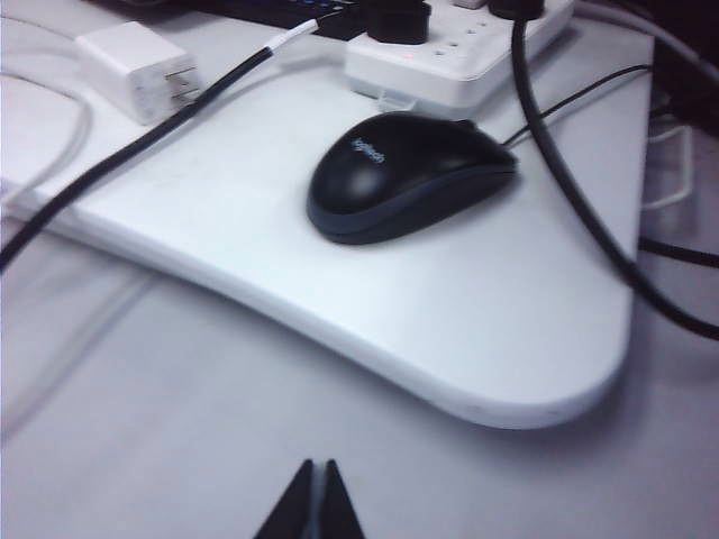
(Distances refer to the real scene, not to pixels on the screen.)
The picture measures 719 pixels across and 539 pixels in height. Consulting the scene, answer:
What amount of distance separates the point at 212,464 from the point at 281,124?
0.189 metres

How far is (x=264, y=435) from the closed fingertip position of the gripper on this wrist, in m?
0.126

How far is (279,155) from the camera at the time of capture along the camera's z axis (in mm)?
277

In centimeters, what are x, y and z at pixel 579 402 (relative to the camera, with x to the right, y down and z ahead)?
(7.5, 4.7, 18.1)

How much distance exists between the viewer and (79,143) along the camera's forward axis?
282 mm

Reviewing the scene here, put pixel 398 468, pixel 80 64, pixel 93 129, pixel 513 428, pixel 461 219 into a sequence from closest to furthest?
1. pixel 513 428
2. pixel 398 468
3. pixel 461 219
4. pixel 93 129
5. pixel 80 64

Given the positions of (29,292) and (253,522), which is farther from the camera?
(29,292)

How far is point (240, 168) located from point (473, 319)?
0.145 meters

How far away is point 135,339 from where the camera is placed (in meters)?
0.244

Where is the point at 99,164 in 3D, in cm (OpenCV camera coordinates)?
(-13.5, -5.2, 26.0)

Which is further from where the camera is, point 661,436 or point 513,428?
point 661,436

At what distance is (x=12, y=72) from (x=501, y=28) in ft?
1.063

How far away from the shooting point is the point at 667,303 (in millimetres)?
215

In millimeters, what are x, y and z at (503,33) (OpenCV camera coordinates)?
(88, -150, 328)

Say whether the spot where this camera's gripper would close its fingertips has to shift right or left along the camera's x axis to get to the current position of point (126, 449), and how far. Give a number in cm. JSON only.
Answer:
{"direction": "left", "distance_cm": 8.7}

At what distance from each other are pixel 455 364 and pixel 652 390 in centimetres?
12.2

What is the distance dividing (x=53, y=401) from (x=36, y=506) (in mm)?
45

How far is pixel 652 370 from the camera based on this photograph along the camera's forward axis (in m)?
0.252

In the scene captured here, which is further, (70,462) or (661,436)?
(661,436)

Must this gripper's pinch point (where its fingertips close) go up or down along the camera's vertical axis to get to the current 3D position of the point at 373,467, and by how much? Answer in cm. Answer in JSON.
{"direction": "down", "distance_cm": 4.3}

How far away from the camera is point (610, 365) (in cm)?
18.6

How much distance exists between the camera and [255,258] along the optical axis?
0.723 feet

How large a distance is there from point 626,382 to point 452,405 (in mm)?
116

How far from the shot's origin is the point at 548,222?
240mm

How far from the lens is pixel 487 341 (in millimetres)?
192

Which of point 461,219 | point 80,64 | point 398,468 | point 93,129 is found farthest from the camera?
point 80,64

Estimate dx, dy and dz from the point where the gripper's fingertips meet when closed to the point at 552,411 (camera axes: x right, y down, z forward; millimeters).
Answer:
(73, 13, 82)
